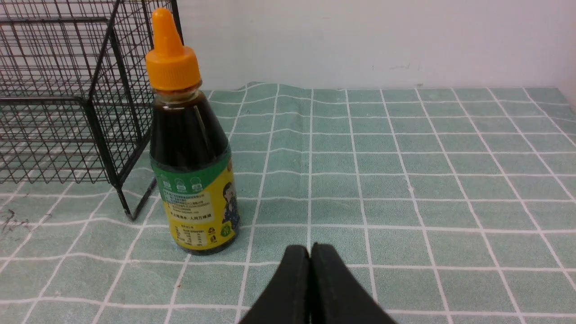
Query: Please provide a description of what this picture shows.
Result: A bottle of dark liquid with an orange cap and a green and yellow label stands on a pale green tiled surface beside a black wire mesh structure, with a dark gripper tip visible at the bottom edge.
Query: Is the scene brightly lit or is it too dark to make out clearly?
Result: The scene is brightly lit and can be seen clearly.
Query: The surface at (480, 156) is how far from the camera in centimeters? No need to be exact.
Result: 44 centimeters
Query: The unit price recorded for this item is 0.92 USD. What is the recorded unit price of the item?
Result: The recorded unit price is 0.92 USD.
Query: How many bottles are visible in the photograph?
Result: There is one bottle visible.
